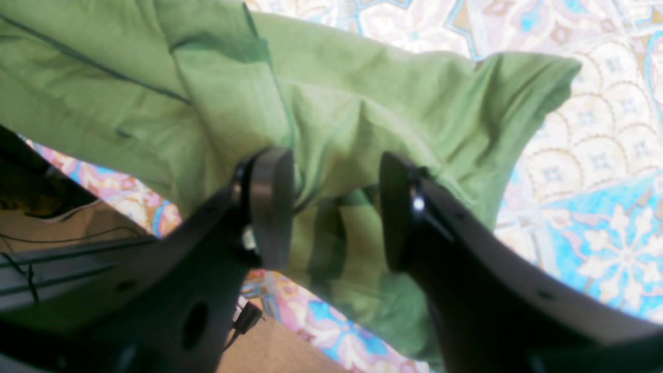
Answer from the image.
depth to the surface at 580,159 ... 18 centimeters.
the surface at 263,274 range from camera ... 20 centimeters.
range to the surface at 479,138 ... 15 centimeters.
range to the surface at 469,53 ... 19 centimeters.
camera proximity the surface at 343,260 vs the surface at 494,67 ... The surface at 494,67.
